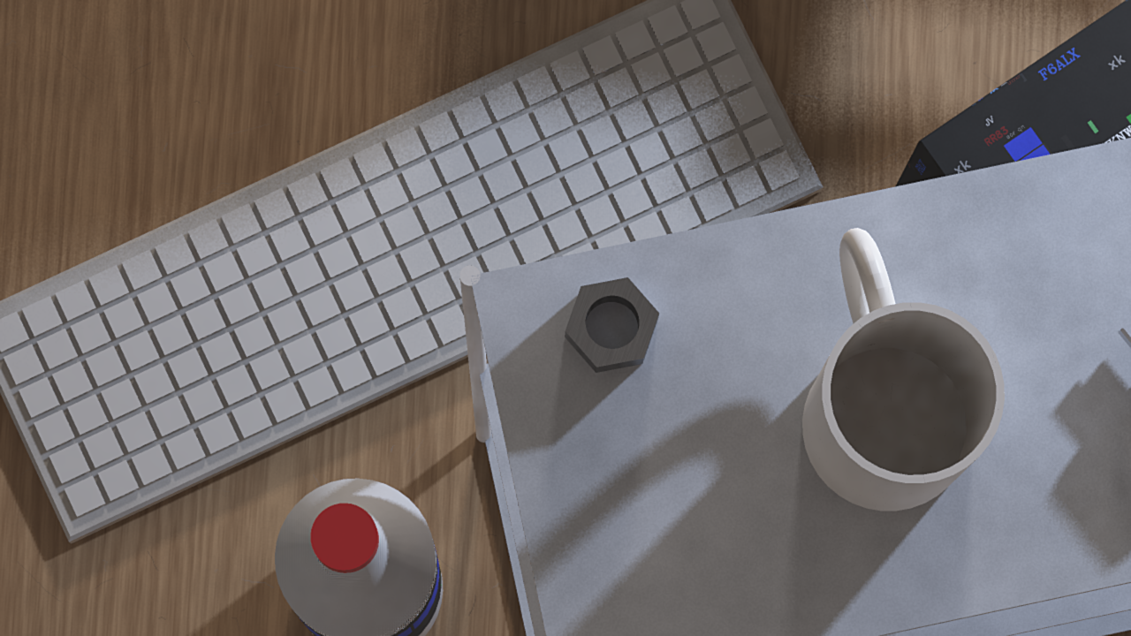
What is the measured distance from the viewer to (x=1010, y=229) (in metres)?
1.566

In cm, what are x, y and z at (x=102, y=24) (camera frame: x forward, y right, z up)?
(212.6, -24.5, 15.6)

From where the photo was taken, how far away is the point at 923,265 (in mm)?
1564

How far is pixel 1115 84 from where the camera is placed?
1.907 meters

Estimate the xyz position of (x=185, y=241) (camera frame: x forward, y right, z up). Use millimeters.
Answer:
(2092, -198, 40)

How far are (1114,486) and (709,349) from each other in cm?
16.5

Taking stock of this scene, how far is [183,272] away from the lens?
209.3 centimetres

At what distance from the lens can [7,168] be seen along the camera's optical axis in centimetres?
211.4

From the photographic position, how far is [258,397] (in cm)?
208.1

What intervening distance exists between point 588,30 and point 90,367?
31.5cm

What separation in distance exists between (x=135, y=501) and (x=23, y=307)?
0.117 meters

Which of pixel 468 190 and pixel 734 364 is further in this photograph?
pixel 468 190

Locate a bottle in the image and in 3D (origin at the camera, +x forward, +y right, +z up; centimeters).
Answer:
(359,562), at (178.5, -9.2, -10.9)

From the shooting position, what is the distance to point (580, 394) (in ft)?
5.103

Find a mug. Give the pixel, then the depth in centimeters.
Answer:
[899, 393], 155.3 centimeters

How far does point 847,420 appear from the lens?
155.1 cm

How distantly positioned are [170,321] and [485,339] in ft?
1.825

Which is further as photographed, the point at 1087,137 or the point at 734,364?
the point at 1087,137

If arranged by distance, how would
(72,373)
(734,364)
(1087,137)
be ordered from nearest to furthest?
(734,364) → (1087,137) → (72,373)
